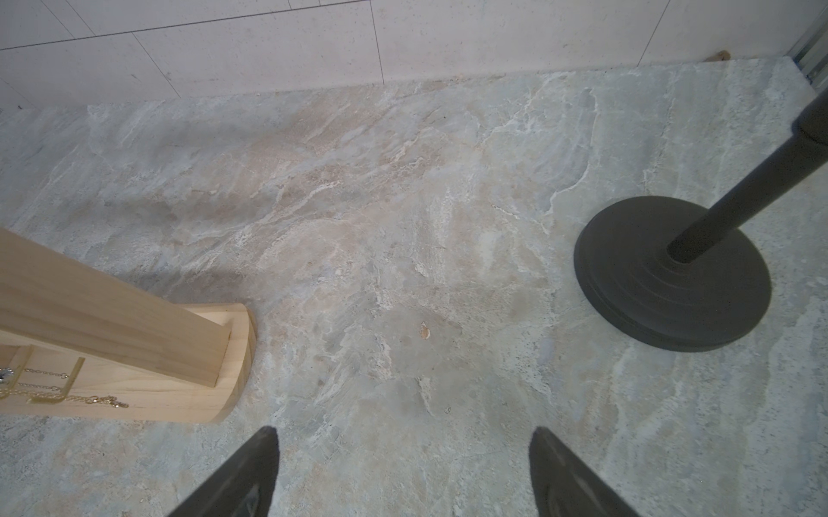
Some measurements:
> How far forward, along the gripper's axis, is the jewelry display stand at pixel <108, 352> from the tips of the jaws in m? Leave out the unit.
0.054
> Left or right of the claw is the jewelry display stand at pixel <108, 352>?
left
